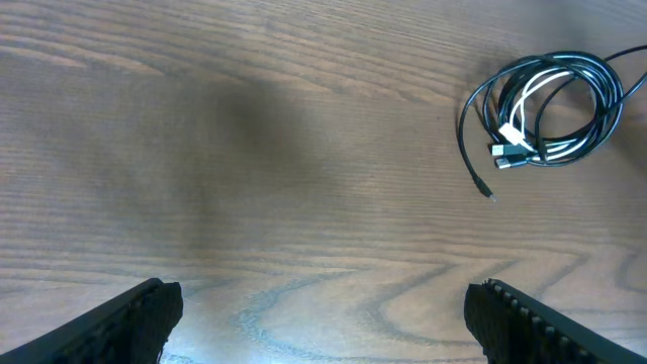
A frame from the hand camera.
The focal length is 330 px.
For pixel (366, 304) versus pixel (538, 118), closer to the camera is pixel (366, 304).
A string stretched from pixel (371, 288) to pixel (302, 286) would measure 7cm.
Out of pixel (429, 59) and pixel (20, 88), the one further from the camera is pixel (429, 59).
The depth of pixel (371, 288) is 30cm.
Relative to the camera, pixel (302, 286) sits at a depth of 29cm.
